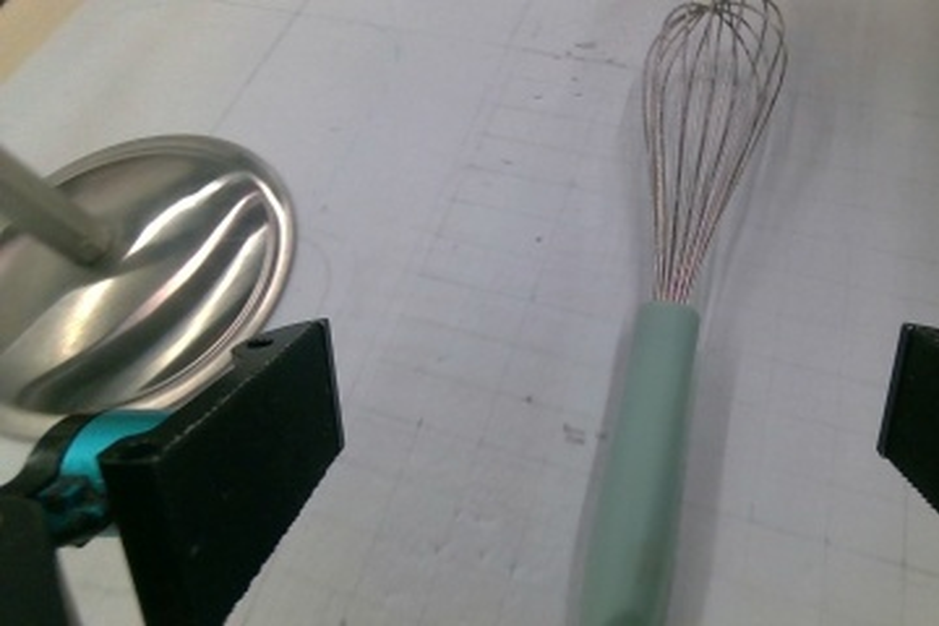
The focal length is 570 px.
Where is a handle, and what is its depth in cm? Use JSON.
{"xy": [632, 543], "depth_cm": 16.6}
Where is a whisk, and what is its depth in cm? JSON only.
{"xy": [715, 61], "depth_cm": 28.0}
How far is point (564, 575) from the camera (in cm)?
18.3
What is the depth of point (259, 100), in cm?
28.4
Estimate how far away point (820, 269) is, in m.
0.23
